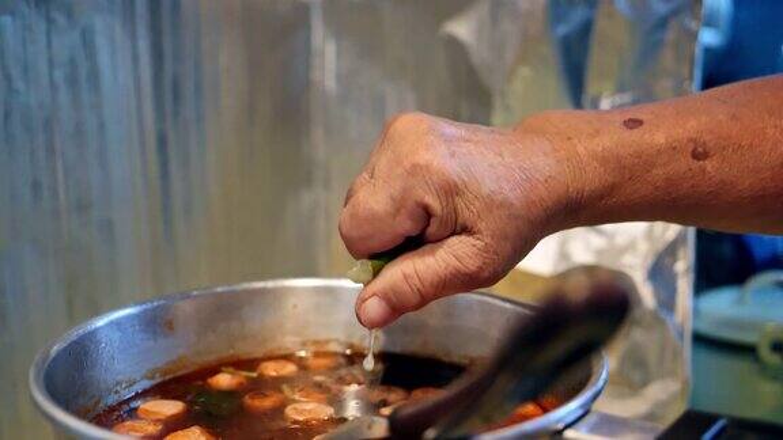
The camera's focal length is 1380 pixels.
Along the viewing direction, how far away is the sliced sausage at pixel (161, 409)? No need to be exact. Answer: 684 mm, roughly.
